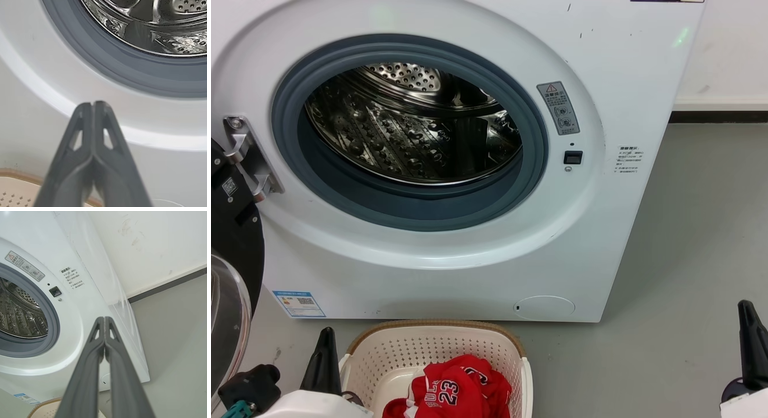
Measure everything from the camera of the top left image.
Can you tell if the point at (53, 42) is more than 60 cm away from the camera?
no
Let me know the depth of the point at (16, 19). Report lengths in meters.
0.361 m
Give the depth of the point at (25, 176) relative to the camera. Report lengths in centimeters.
43.4 cm
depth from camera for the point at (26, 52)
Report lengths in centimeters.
39.0 cm
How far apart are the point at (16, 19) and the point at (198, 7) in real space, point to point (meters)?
0.488 m
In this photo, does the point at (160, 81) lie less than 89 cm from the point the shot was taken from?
yes
